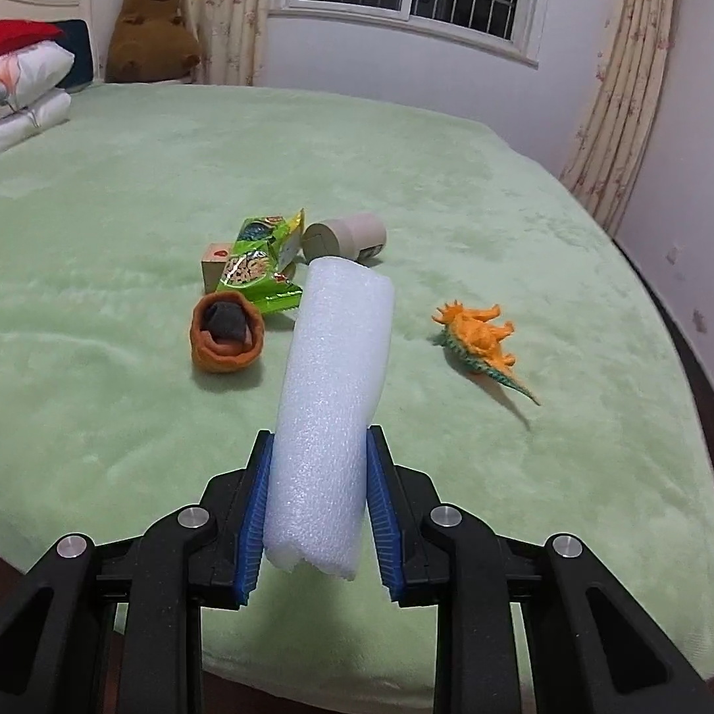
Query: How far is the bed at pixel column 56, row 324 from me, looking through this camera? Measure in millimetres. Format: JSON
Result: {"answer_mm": 280}
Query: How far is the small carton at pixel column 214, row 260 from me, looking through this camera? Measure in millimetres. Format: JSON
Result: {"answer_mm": 326}
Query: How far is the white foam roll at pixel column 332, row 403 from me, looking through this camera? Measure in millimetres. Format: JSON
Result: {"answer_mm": 120}
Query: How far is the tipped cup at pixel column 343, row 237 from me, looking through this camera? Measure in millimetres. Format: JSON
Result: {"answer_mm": 357}
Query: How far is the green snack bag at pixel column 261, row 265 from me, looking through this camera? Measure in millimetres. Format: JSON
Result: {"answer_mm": 307}
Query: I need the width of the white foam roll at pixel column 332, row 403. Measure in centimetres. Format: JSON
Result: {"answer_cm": 2.9}
